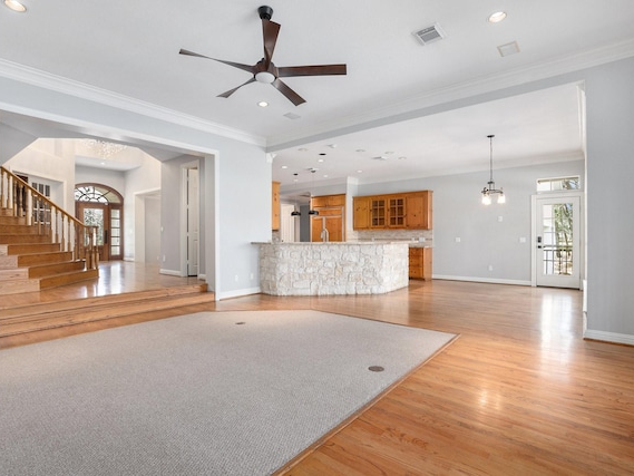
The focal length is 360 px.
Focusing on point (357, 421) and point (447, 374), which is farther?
point (447, 374)

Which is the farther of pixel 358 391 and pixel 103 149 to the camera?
pixel 103 149

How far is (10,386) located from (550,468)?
3.47 meters

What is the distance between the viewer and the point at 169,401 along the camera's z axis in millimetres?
2357

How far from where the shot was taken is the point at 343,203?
35.3 feet

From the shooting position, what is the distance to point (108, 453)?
178cm

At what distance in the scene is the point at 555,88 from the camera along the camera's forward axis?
13.2 feet

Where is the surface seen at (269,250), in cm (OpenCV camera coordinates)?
(-90, 23, 666)

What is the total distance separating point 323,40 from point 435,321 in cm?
353

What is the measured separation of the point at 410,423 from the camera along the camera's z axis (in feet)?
7.04

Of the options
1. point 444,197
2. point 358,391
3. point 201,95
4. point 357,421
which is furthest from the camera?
point 444,197

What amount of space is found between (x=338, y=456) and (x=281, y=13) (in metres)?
3.29

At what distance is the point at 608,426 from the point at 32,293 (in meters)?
6.23

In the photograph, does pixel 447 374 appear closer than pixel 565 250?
Yes

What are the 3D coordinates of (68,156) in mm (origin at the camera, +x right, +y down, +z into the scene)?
(-6751, -2205, 9528)

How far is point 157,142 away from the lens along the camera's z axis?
17.2ft

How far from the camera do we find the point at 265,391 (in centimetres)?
253

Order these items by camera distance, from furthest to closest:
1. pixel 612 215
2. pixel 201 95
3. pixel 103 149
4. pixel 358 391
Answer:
pixel 103 149 → pixel 201 95 → pixel 612 215 → pixel 358 391

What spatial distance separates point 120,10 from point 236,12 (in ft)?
3.21

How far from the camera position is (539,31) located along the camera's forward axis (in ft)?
11.0

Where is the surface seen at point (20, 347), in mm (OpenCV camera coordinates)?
(-2958, 1090, 3488)

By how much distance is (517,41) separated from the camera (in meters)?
3.53

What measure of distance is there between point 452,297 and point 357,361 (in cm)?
398
